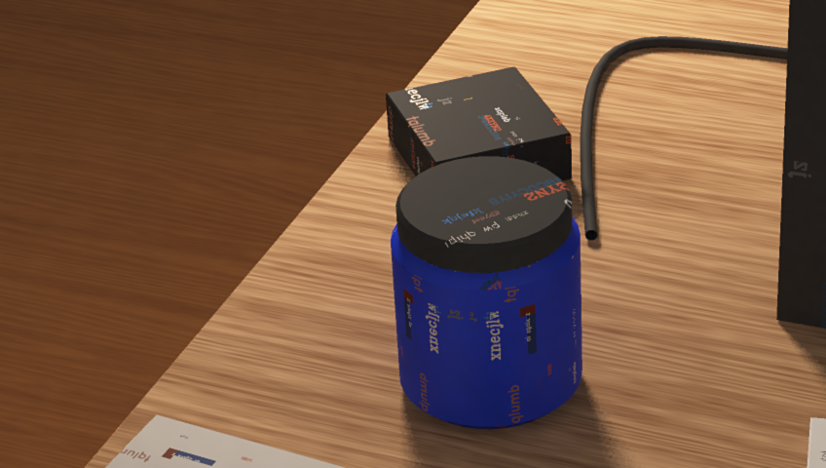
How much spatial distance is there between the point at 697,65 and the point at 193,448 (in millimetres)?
485

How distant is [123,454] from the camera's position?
0.918 meters

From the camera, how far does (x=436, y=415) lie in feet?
3.327

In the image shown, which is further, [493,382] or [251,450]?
[493,382]

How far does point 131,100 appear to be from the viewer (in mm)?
3007

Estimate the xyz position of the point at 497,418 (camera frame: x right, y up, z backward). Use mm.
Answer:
(37, -82, -1005)

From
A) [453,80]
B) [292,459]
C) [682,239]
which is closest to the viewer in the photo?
[292,459]

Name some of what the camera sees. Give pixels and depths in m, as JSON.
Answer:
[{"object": "jar", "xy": [487, 292], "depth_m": 0.968}]

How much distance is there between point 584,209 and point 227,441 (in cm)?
30.3

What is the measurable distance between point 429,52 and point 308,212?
1916mm

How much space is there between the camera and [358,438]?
1.015 metres

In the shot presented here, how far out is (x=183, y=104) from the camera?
9.811 feet

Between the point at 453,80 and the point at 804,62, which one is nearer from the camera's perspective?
the point at 804,62

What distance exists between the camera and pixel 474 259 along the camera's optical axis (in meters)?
0.964

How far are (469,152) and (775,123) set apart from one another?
0.593 feet

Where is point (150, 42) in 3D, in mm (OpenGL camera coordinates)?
(-364, 265, -3147)

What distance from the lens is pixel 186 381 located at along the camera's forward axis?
105.8 centimetres

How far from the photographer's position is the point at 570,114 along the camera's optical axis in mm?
1253
